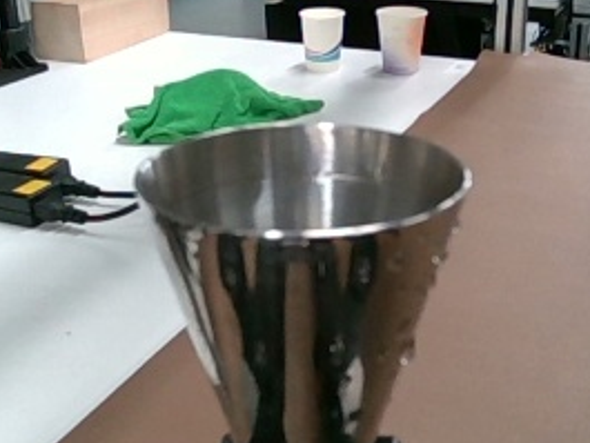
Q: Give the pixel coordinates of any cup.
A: (303, 259)
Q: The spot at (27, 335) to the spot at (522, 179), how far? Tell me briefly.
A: The estimated distance from the spot at (522, 179) to the spot at (27, 335) is 19.1 in.
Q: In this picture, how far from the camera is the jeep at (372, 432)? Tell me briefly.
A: I can't spot any jeep.
